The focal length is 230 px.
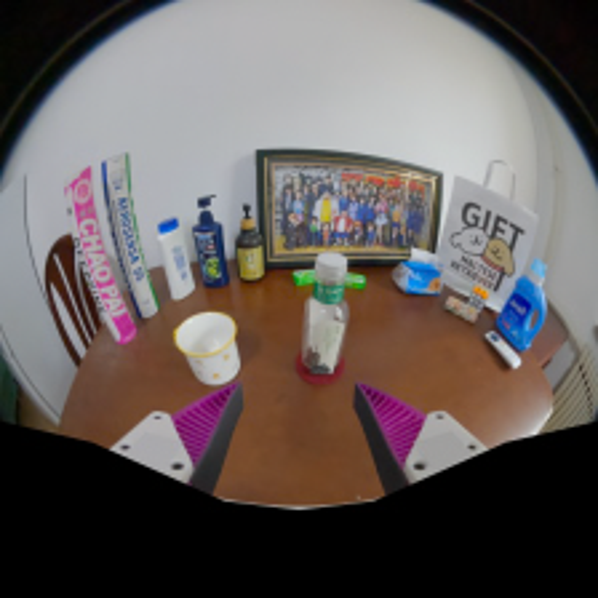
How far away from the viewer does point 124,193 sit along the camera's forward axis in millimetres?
318

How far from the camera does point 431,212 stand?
66.2 centimetres

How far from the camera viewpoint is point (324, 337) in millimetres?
307

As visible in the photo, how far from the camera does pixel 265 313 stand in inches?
20.24

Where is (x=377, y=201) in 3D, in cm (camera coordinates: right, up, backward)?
(23.3, 29.0, -63.4)

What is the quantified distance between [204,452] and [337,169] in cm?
67.8

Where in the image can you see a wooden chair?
(65, 289)

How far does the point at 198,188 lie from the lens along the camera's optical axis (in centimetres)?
58.5

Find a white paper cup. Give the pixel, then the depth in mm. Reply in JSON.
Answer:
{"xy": [206, 345], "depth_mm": 385}

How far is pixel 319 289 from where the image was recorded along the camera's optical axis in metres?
0.272

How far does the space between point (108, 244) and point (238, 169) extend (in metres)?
0.541

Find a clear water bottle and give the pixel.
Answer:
(327, 321)

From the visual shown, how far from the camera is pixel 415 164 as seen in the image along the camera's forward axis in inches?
22.30

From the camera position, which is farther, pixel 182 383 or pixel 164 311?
pixel 164 311

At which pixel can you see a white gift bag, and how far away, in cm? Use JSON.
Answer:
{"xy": [489, 241], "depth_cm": 48.2}

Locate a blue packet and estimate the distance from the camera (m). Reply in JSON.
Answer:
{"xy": [420, 278], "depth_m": 0.580}

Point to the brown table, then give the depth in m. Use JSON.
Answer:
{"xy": [268, 428], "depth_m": 0.299}

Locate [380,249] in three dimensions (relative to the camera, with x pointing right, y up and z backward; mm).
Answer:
(254, 153, -701)

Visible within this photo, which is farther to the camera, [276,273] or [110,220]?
[276,273]

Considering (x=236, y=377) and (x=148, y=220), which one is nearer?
(x=236, y=377)

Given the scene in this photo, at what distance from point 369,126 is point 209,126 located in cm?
47.5

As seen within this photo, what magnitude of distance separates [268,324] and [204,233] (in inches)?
10.23

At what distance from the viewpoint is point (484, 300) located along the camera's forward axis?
1.648ft
